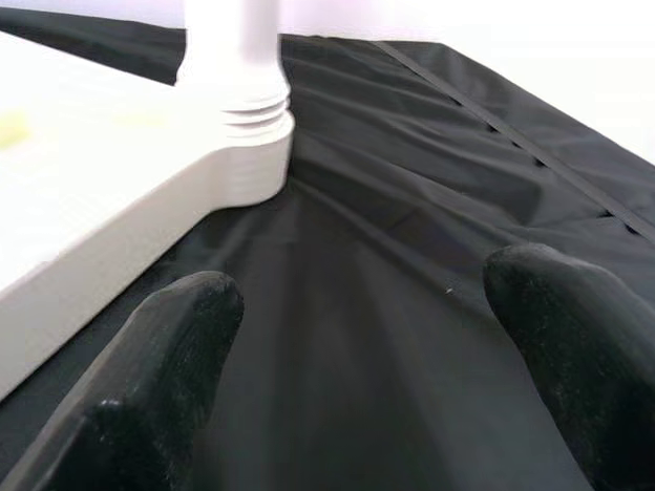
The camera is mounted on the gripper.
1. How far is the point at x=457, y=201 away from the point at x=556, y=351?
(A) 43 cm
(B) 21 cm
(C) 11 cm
(B)
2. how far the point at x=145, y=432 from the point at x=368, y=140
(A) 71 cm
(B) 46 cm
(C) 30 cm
(C)
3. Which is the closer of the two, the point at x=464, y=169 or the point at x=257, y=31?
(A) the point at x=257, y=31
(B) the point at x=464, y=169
(A)
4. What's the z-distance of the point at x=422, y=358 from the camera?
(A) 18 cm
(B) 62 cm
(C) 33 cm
(A)
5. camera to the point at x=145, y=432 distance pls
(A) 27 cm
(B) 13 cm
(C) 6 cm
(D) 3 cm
(C)
